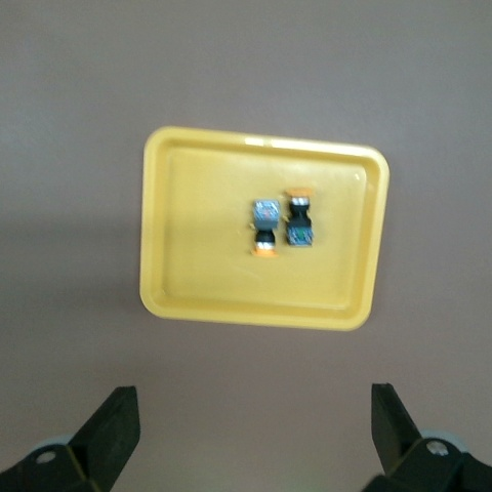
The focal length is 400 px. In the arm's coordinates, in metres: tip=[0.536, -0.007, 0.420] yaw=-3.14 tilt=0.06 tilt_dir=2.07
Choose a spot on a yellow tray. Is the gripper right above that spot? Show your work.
Yellow tray: pixel (202, 274)
Where the gripper would land: (262, 242)
Gap right in the picture ≈ -0.091 m
Gap up in the picture ≈ -0.050 m
Picture right, in the arm's axes = (cos(yaw), sin(yaw)) = (cos(-3.14), sin(-3.14)) = (-1.000, -0.002)
Picture up, in the arm's axes = (-sin(yaw), cos(yaw)) = (0.002, -1.000)
Move = gap right * picture right + gap up * picture up = -0.091 * (-1.000, -0.002) + (-0.050) * (0.002, -1.000) = (0.091, 0.050) m
Target = tip + move = (0.536, -0.007) + (0.091, 0.050) = (0.627, 0.043) m
Length of the move = sqrt(0.091^2 + 0.050^2) = 0.104 m
Lined up (within 0.02 m)? 0.104 >= 0.02, so no
